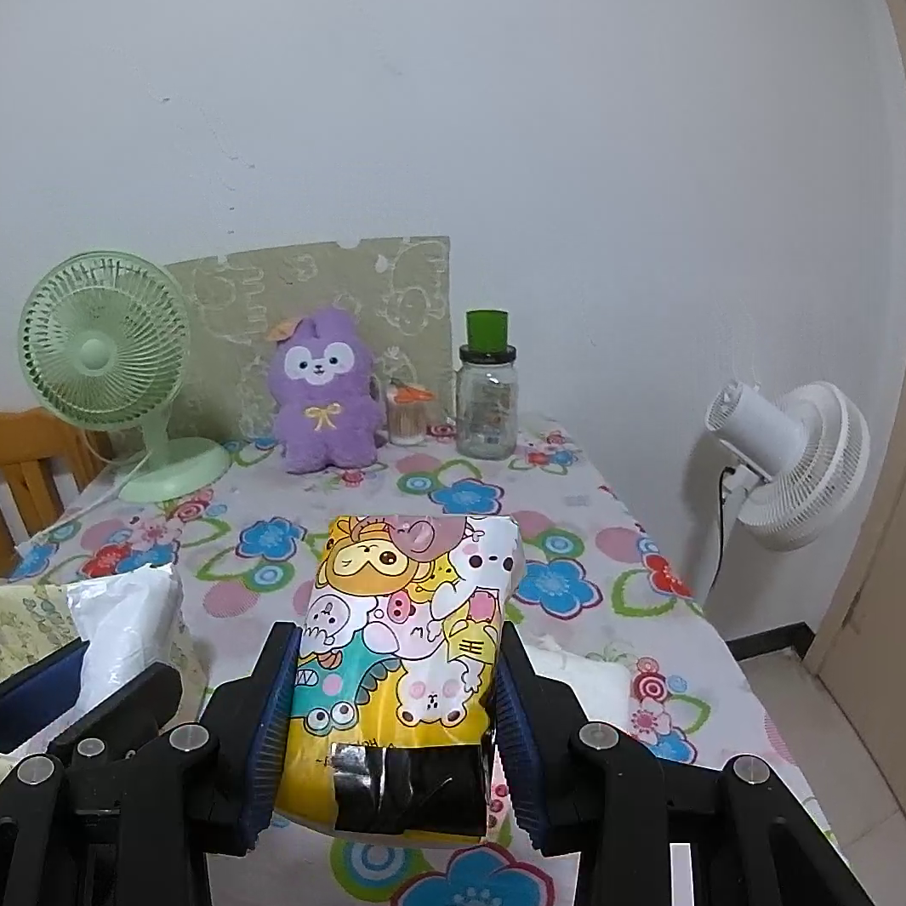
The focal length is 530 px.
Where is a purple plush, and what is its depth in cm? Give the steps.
Position in the image: (327, 418)
Endpoints: (273, 395), (369, 384)
Size in the image = sqrt((369 - 273)^2 + (395 - 384)^2) = 97 px
True size ≈ 12.6 cm
Distance from the camera = focal length * true size / size in the image = 530 * 12.6 / 97 = 68.8 cm
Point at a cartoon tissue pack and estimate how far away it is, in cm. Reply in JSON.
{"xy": [389, 730], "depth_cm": 9.4}
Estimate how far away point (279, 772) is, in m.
0.089
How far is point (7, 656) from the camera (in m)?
0.332
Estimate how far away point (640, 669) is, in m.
0.347
